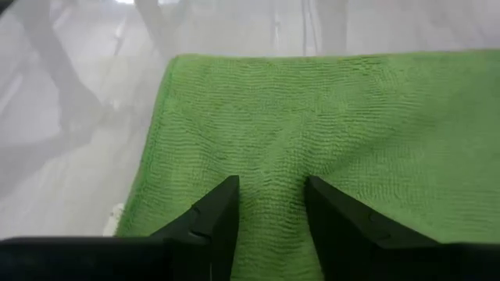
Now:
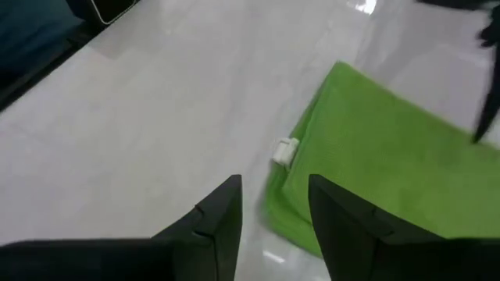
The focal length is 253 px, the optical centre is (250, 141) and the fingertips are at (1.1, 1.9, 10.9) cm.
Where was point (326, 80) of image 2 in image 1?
[160, 91]
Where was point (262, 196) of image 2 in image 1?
out of view
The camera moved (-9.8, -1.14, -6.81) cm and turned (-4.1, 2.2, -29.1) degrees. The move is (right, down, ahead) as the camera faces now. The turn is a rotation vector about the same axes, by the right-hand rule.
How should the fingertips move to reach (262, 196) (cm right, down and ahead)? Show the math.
Same point in image 1: out of view, so can't triangulate
Depth by eye: about 17.0 cm
Right of the camera = (x - centre x) * depth / focal length = (262 - 250) * 17.0 / 253 = 0.8 cm
Down from the camera = (y - centre y) * depth / focal length = (196 - 141) * 17.0 / 253 = 3.7 cm
Offset = (right, down, depth) - fingertips = (0.8, 3.7, 17.0) - (1.1, 1.9, 10.9) = (-0.3, 1.8, 6.1) cm
Is that point where the fingertips would close? no
